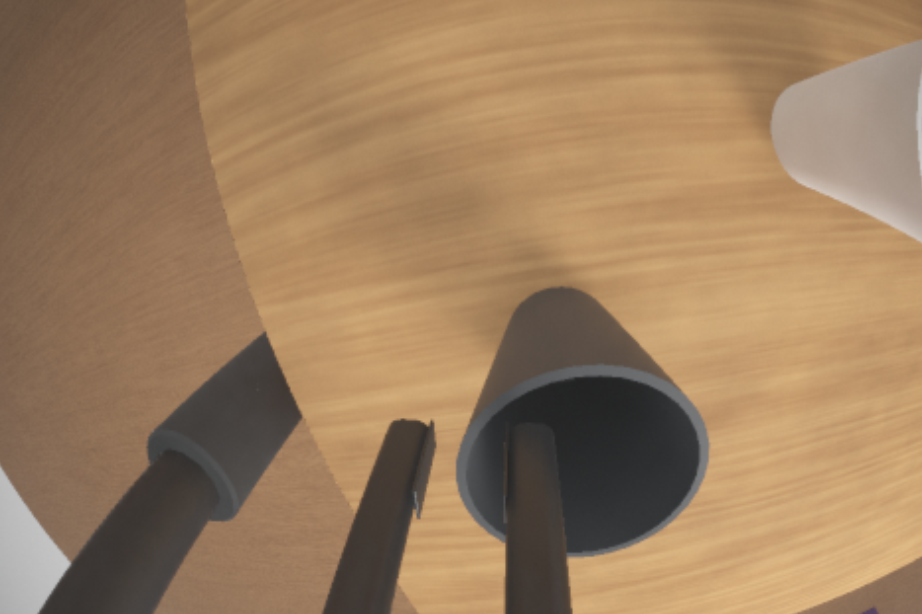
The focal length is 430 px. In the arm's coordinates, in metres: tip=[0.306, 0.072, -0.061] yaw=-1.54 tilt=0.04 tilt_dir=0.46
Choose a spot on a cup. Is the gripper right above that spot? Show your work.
Cup: at (595, 425)
Going straight down, the gripper lands at: (470, 430)
Gap right in the image ~ 0.046 m
Gap up in the image ~ -0.040 m
Image right, in the arm's axes = (cos(yaw), sin(yaw)) = (cos(-1.54), sin(-1.54)) = (0.031, -1.000)
Image up, in the arm's axes = (-sin(yaw), cos(yaw)) = (1.000, 0.031)
Move = gap right * image right + gap up * image up = 0.046 * (0.031, -1.000) + (-0.040) * (1.000, 0.031) = (-0.039, -0.047) m
Goal = tip + move = (0.306, 0.072) + (-0.039, -0.047) = (0.267, 0.025) m
Length of the move = sqrt((-0.039)**2 + (-0.047)**2) = 0.061 m
Lined up (within 0.02 m)? 0.061 >= 0.02, so no
